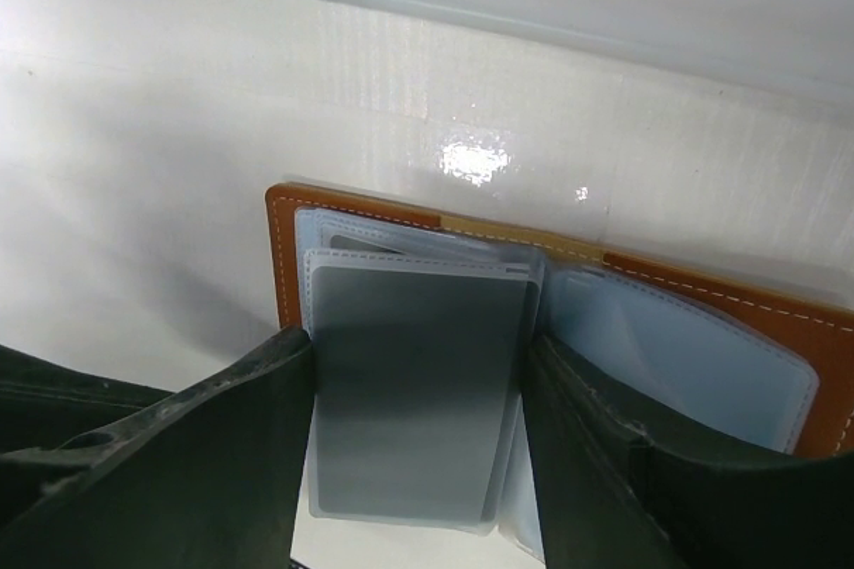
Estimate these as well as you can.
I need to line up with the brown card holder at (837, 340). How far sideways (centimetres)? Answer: right: 8.9
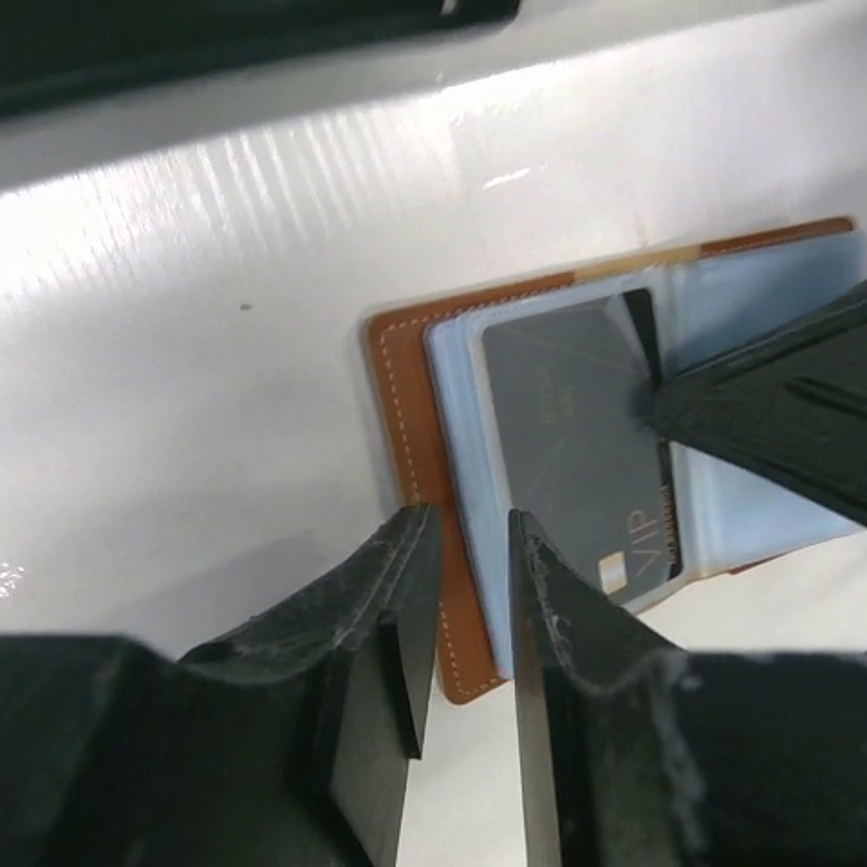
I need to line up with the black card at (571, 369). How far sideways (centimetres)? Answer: right: 2.4
